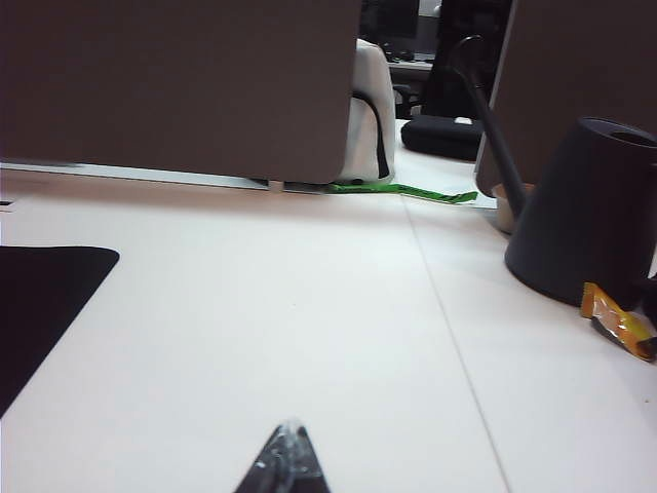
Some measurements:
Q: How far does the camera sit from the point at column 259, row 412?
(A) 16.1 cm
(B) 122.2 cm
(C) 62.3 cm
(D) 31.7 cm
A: D
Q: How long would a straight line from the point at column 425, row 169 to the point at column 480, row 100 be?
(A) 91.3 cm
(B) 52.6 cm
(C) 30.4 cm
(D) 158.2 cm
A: C
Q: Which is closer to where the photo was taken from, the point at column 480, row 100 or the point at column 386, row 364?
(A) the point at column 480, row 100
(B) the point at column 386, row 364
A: B
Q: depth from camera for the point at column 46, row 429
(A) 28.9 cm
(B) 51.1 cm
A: A
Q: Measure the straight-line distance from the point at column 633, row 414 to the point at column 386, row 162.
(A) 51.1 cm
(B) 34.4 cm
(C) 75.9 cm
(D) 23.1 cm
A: A
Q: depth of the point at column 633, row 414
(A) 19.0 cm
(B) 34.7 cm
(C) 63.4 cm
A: B
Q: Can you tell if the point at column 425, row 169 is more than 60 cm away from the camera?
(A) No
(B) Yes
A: B
